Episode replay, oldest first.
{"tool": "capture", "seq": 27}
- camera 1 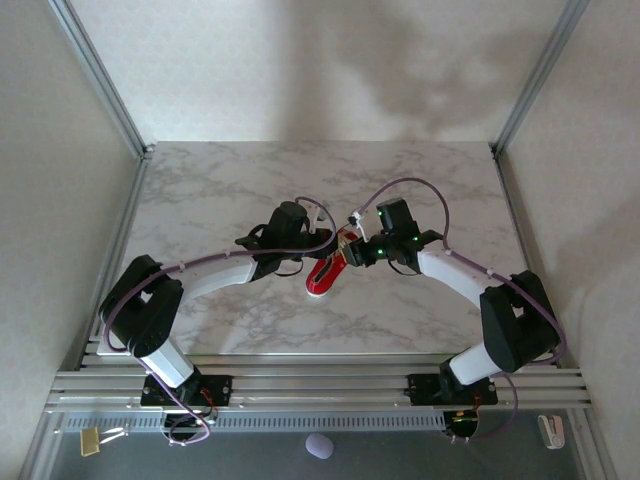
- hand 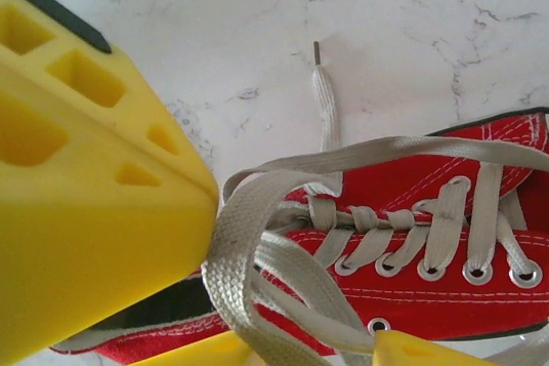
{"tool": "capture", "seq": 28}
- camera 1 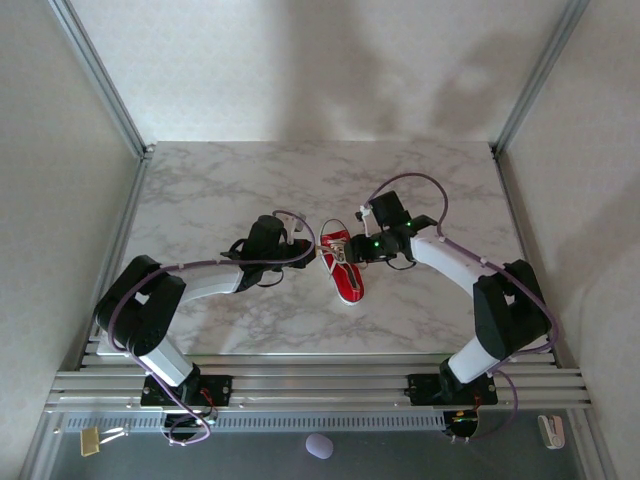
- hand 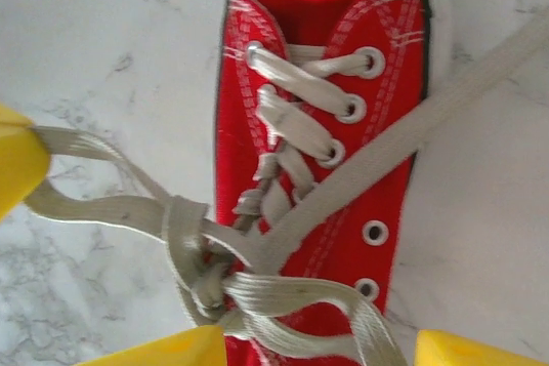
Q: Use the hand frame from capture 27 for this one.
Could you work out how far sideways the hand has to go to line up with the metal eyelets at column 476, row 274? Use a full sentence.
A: I need to move sideways to line up with the metal eyelets at column 476, row 274, and the move is 5.5 centimetres right.
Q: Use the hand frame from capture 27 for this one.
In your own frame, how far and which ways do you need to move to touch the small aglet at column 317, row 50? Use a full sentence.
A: Relative to the jaws and in their own frame, the small aglet at column 317, row 50 is 0.3 centimetres left, 4.9 centimetres up and 18.0 centimetres forward.
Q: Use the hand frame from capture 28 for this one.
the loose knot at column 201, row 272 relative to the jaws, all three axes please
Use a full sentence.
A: Measured from the fingertips in the gripper frame, the loose knot at column 201, row 272 lies 3.5 centimetres left, 0.3 centimetres up and 2.6 centimetres forward.
